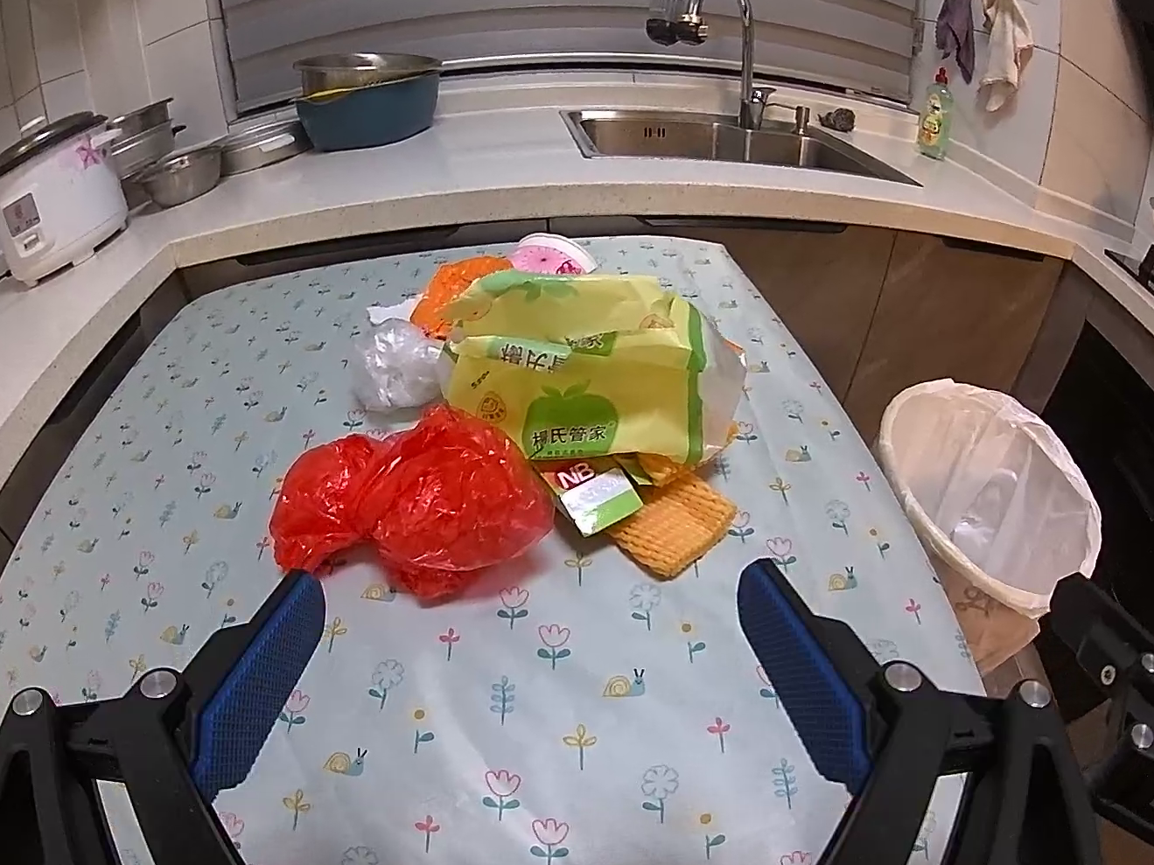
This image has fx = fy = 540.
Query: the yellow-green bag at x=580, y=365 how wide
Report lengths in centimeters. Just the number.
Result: 9.2
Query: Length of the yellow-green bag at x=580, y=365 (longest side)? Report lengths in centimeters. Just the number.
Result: 15.4
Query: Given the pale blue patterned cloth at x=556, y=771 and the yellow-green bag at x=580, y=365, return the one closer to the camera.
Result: pale blue patterned cloth
